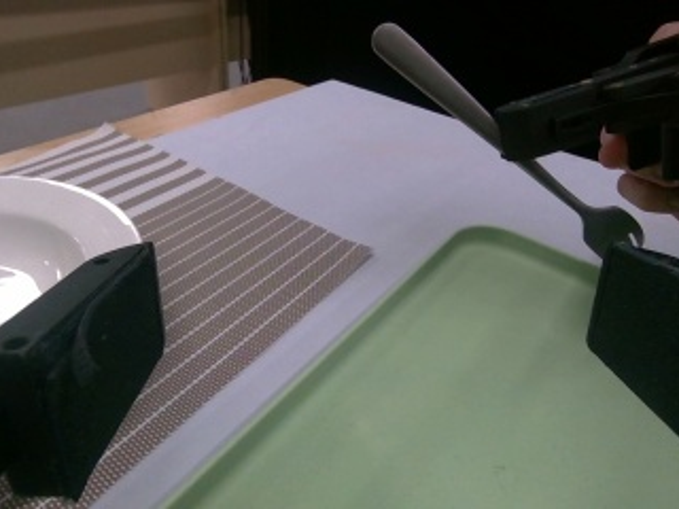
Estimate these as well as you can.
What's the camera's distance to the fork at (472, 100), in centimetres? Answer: It's about 20.0 centimetres away.
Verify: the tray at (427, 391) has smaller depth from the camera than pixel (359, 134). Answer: Yes
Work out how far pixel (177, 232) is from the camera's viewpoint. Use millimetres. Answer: Roughly 313 millimetres.
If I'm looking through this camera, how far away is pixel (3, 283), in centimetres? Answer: About 24.8 centimetres.
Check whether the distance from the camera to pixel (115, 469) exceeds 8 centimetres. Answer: Yes
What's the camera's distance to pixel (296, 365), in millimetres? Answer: Around 235 millimetres.
